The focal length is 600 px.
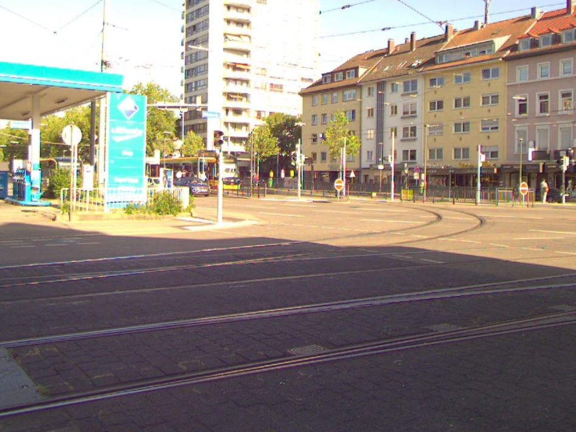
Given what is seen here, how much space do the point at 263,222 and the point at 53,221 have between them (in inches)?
237

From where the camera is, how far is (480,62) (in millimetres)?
68331

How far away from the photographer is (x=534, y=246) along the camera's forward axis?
1283cm

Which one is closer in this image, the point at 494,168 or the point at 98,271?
the point at 98,271

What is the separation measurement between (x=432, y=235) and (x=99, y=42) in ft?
75.5

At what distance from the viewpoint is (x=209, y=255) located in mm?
9909

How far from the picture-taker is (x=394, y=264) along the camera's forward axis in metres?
9.59

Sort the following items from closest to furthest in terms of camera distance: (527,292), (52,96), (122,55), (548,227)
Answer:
(527,292)
(548,227)
(52,96)
(122,55)

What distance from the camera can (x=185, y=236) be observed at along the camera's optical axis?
43.6 ft

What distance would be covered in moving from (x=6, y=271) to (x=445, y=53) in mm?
70699

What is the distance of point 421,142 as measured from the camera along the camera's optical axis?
2946 inches

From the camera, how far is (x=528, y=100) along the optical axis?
64299 millimetres

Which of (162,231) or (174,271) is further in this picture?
(162,231)

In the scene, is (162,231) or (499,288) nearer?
(499,288)

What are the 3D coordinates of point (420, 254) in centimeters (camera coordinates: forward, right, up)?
(1089, 225, -63)

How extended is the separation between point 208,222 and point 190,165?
134ft

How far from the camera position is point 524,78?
64667 mm

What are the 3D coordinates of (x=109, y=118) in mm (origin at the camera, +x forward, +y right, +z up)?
(18939, -5863, 3049)

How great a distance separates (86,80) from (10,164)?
6.57m

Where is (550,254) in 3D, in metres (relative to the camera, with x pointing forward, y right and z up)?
(11.54, 4.64, -0.64)

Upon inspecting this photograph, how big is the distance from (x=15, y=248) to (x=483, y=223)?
13366 millimetres

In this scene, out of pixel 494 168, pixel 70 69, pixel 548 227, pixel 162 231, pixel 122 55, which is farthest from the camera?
pixel 494 168

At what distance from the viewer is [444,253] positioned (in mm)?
11176
